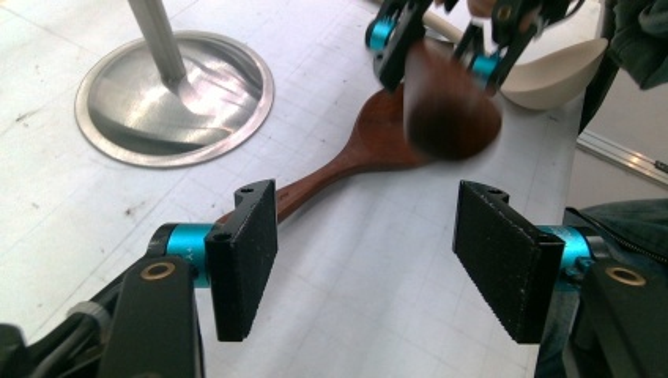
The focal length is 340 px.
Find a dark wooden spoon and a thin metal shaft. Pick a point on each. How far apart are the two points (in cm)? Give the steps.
Dark wooden spoon: at (377, 151), depth ≈ 24.5 cm
Thin metal shaft: at (167, 59), depth ≈ 24.1 cm
Difference across the image ≈ 16.3 cm
Depth difference = 24.5 − 24.1 = 0.4 cm
Straight-line distance = √(difference across the image² + depth difference²) = √(16.3² + 0.4²) = 16.3 cm
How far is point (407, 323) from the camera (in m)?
0.201
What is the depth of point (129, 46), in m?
0.286
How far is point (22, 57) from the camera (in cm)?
27.5
